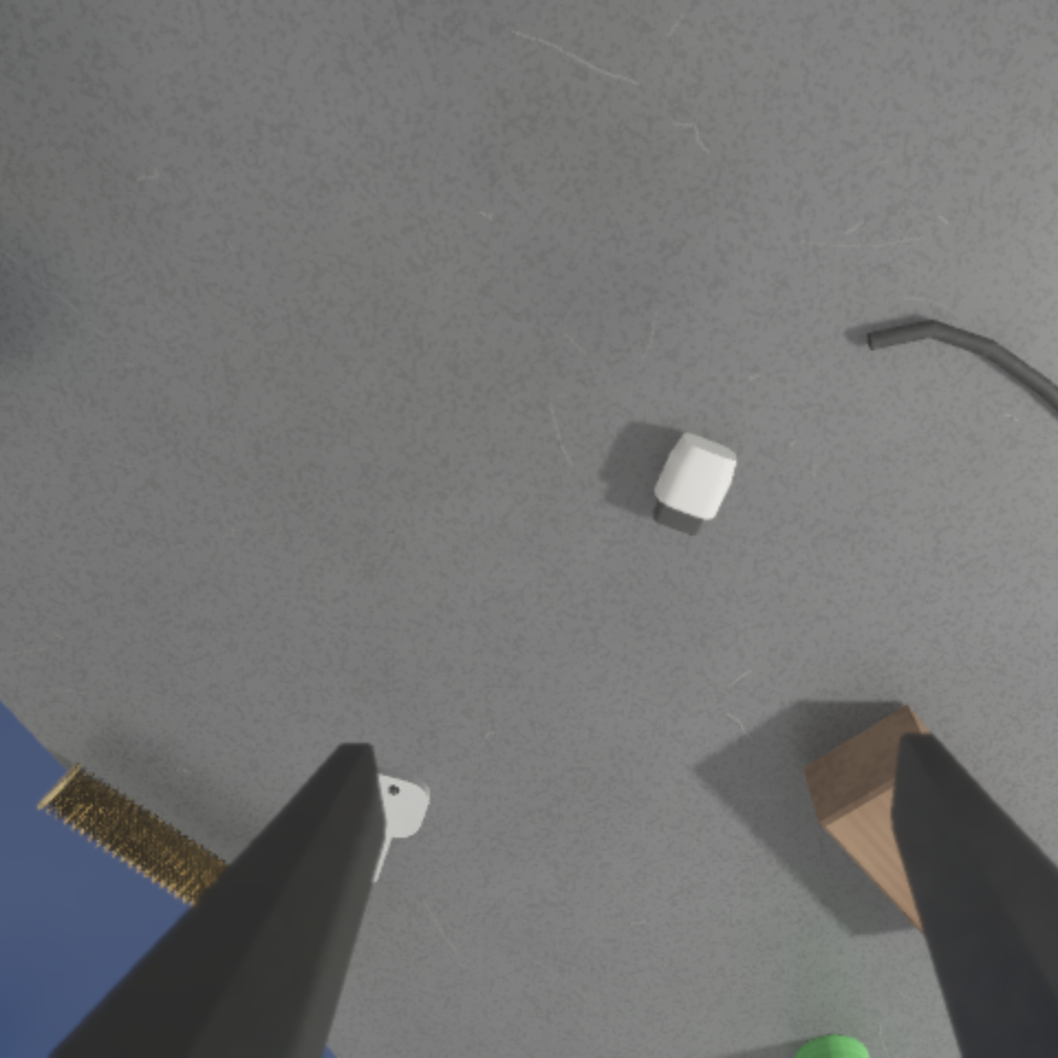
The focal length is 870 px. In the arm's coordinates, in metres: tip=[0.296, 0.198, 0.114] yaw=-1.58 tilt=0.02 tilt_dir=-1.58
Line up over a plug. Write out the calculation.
Plug: pixel (693, 483)
Spot straight below the gripper: (628, 441)
Error right in the picture: about 0.016 m
Error up in the picture: about -0.007 m
Picture right, in the arm's axes = (cos(yaw), sin(yaw)) = (cos(-1.58), sin(-1.58)) = (-0.009, -1.000)
Picture up, in the arm's axes = (-sin(yaw), cos(yaw)) = (1.000, -0.009)
Move = error right * picture right + error up * picture up = 0.016 * (-0.009, -1.000) + (-0.007) * (1.000, -0.009) = (-0.007, -0.016) m
Goal = tip + move = (0.296, 0.198) + (-0.007, -0.016) = (0.289, 0.182) m
Length of the move = sqrt((-0.007)^2 + (-0.016)^2) = 0.017 m
Lined up before moving (within 0.02 m)? 0.017 < 0.02, so yes
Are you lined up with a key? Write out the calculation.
Key: pixel (402, 805)
Spot straight below the gripper: (628, 441)
Error right in the picture: about -0.073 m
Error up in the picture: about -0.116 m
Picture right, in the arm's axes = (cos(yaw), sin(yaw)) = (cos(-1.58), sin(-1.58)) = (-0.009, -1.000)
Picture up, in the arm's axes = (-sin(yaw), cos(yaw)) = (1.000, -0.009)
Move = error right * picture right + error up * picture up = -0.073 * (-0.009, -1.000) + (-0.116) * (1.000, -0.009) = (-0.115, 0.074) m
Goal = tip + move = (0.296, 0.198) + (-0.115, 0.074) = (0.181, 0.272) m
Length of the move = sqrt((-0.115)^2 + 0.074^2) = 0.137 m
Lined up (within 0.02 m)? 0.137 >= 0.02, so no
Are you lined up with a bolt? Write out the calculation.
Bolt: pixel (133, 834)
Spot straight below the gripper: (628, 441)
Error right in the picture: about -0.148 m
Error up in the picture: about -0.111 m
Picture right, in the arm's axes = (cos(yaw), sin(yaw)) = (cos(-1.58), sin(-1.58)) = (-0.009, -1.000)
Picture up, in the arm's axes = (-sin(yaw), cos(yaw)) = (1.000, -0.009)
Move = error right * picture right + error up * picture up = -0.148 * (-0.009, -1.000) + (-0.111) * (1.000, -0.009) = (-0.110, 0.149) m
Goal = tip + move = (0.296, 0.198) + (-0.110, 0.149) = (0.186, 0.347) m
Length of the move = sqrt((-0.110)^2 + 0.149^2) = 0.185 m
Lined up (within 0.02 m)? 0.185 >= 0.02, so no
